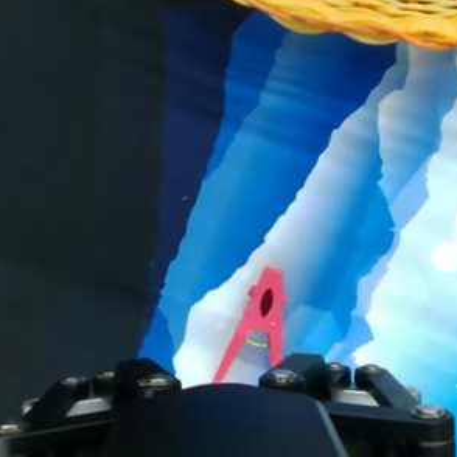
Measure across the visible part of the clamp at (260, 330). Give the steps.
Actual span ≈ 2.0 cm
Opposite edges: (239, 322), (284, 340)
Apparent span = √((284 − 239)² + (340 − 322)²) = 48 px
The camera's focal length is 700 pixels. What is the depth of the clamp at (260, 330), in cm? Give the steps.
Distance from the camera = focal length × actual span / apparent span = 700 × 2.0 / 48 = 29.2 cm
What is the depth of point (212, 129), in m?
0.321
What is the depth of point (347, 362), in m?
0.300
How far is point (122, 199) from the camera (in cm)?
31.5
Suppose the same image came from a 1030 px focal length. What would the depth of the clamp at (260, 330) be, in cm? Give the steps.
Distance from the camera = focal length × actual span / apparent span = 1030 × 2.0 / 48 = 42.9 cm
